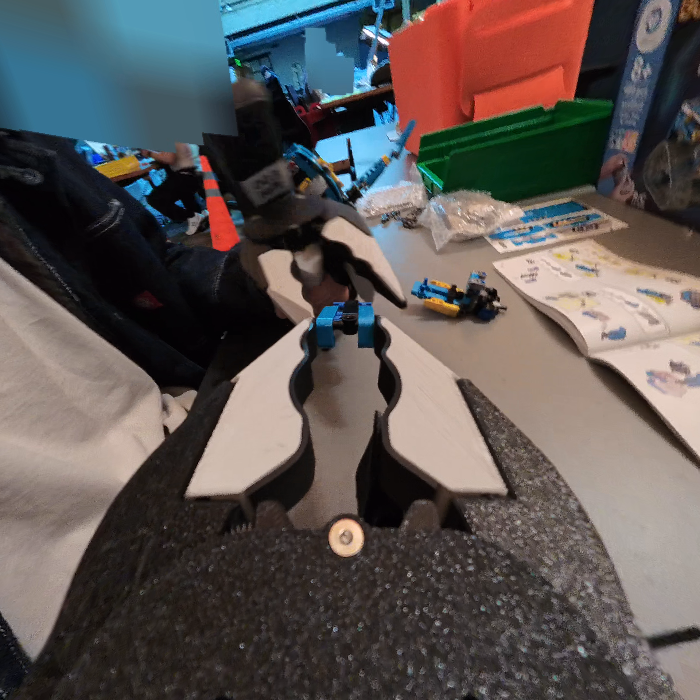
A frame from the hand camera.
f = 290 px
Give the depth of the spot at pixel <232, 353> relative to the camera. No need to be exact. 13 in
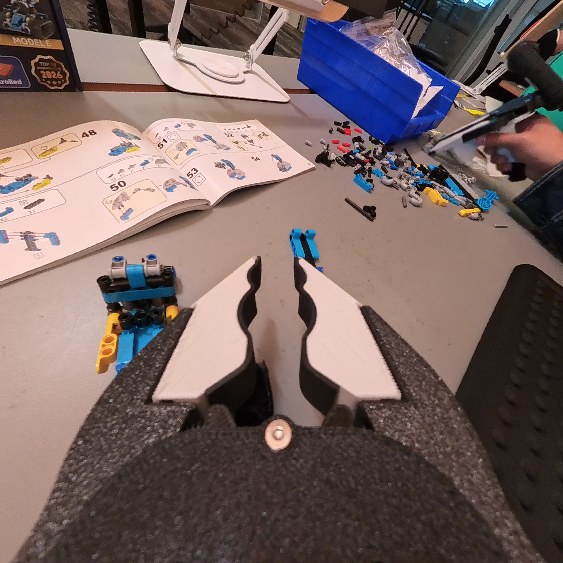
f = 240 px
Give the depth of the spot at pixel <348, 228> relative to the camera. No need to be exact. 11 in
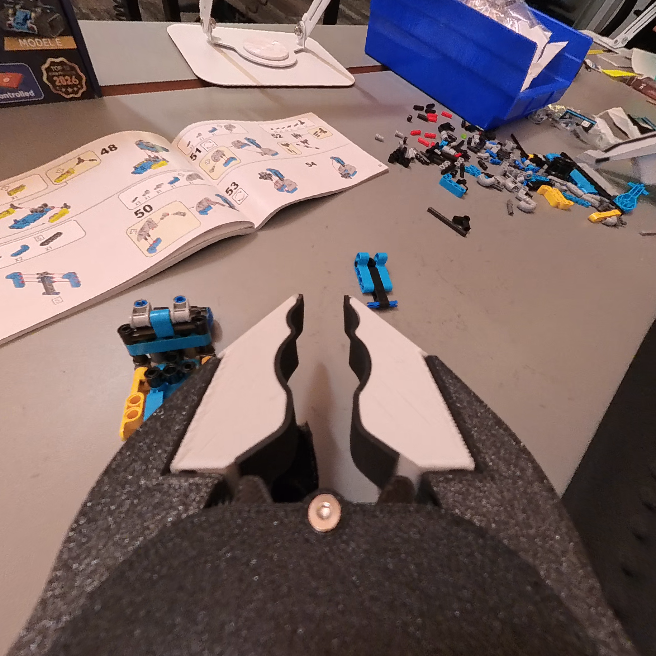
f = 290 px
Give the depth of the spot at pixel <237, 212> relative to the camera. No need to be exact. 9 in
